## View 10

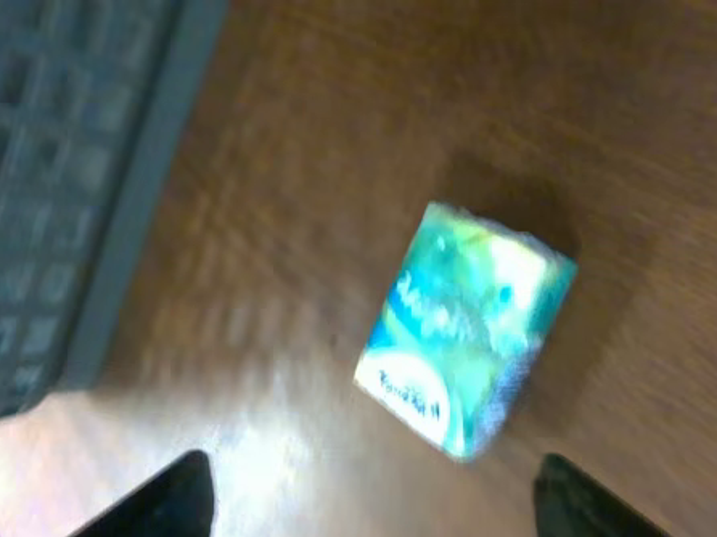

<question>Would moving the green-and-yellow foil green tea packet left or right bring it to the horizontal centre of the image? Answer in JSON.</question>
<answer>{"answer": "left"}</answer>
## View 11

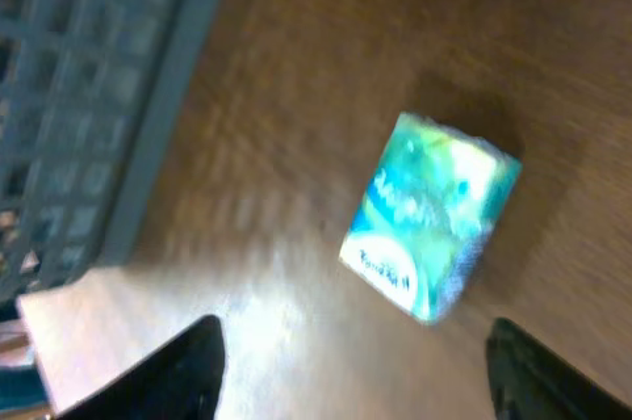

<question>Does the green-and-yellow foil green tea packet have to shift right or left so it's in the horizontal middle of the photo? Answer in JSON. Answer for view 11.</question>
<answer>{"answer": "left"}</answer>
